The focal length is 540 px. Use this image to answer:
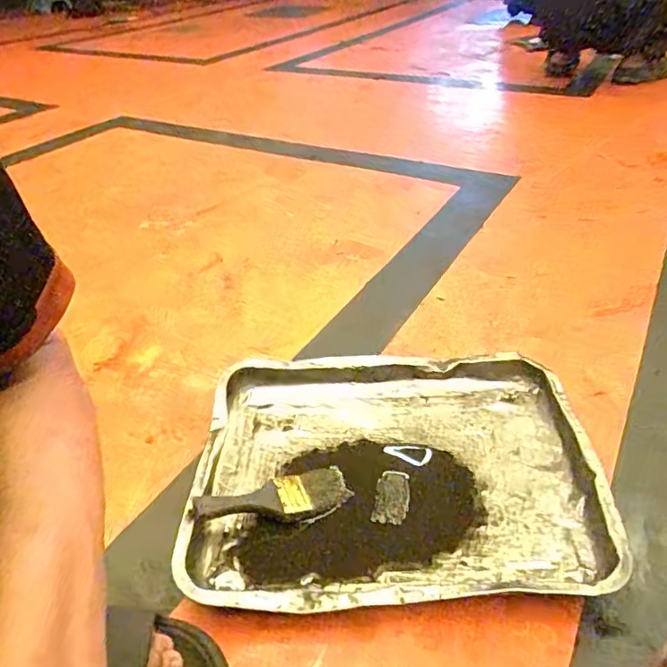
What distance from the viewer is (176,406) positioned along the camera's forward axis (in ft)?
2.218

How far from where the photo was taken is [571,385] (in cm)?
65.4

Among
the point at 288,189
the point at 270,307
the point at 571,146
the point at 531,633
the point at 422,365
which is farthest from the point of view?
the point at 571,146

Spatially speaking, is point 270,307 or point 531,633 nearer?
point 531,633

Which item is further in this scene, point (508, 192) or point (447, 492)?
point (508, 192)

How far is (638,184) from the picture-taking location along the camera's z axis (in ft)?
3.742

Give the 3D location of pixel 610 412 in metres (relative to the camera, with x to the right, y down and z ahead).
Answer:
(0.317, 0.091, 0.616)

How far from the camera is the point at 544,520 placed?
1.649 ft

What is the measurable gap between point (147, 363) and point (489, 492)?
47.4 cm

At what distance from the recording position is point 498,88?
1.677 meters

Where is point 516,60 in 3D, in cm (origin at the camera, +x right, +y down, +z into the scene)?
(77.7, -115.7, 228.2)

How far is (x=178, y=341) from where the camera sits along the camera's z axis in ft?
2.557

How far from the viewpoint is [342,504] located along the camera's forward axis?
53.4 centimetres

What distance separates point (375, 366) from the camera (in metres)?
0.642

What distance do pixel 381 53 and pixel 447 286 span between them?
1793 mm

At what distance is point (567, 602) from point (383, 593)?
15.7cm

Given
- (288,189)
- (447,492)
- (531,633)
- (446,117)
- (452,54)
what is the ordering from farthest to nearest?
(452,54) > (446,117) > (288,189) > (447,492) > (531,633)

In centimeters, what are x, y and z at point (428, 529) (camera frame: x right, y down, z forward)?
(9.1, 18.9, 51.9)

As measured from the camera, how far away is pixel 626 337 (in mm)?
723

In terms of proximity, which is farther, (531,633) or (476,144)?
(476,144)

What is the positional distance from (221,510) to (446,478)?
0.229 meters

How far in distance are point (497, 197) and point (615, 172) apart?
0.328 meters

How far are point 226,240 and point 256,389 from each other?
471mm
